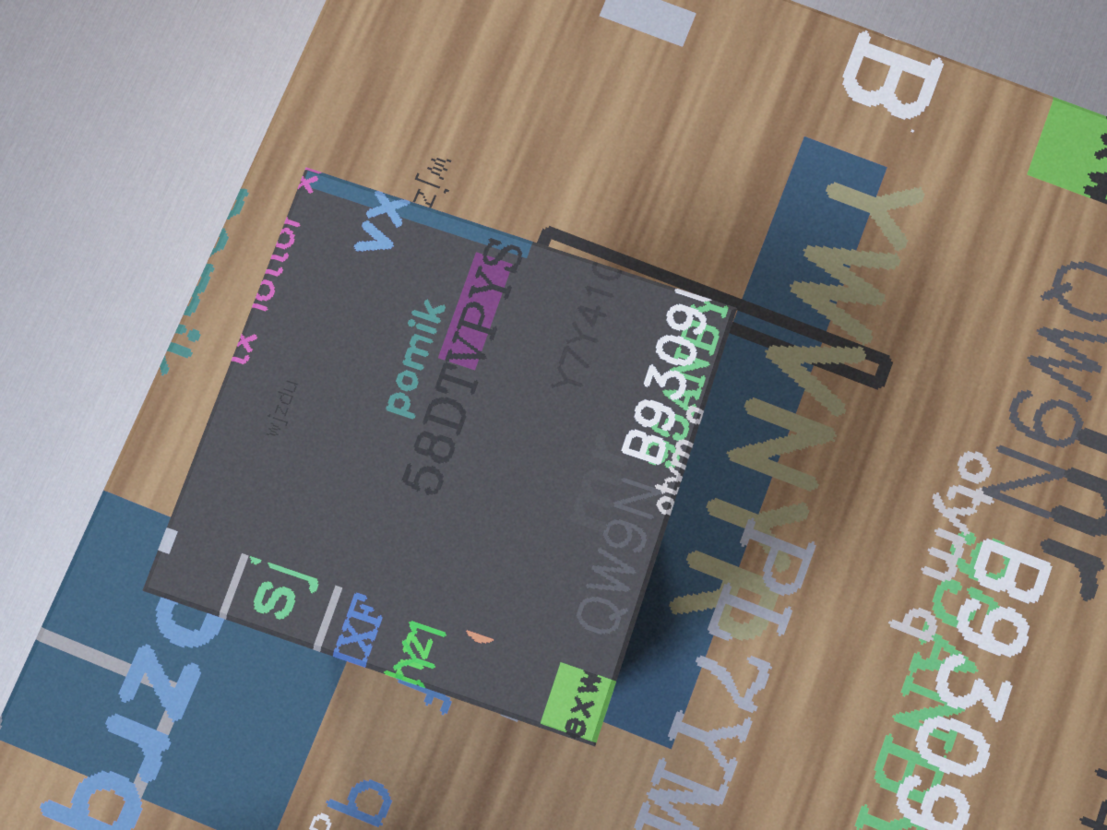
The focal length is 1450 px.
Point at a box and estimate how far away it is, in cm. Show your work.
Position in the image: (445, 455)
Opposite edges: (225, 375), (665, 527)
Size in pixels = √((665 − 225)² + (527 − 375)²) = 466 px
Real size ≈ 7.1 cm
Depth = focal length × real size ÷ size in pixels = 1450 × 7.1 ÷ 466 = 22.1 cm
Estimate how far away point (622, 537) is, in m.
0.219
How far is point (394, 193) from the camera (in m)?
0.430
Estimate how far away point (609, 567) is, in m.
0.218
